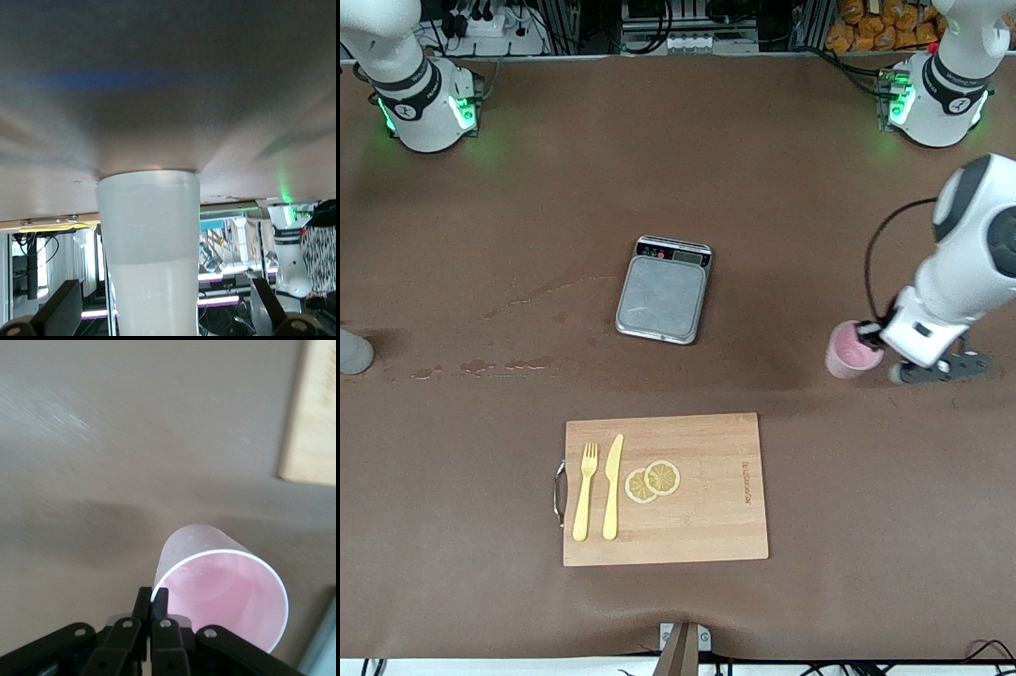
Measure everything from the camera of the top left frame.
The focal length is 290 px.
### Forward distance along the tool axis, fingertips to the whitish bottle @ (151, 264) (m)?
0.006

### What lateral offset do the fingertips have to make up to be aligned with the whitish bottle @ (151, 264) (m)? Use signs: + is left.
0.010

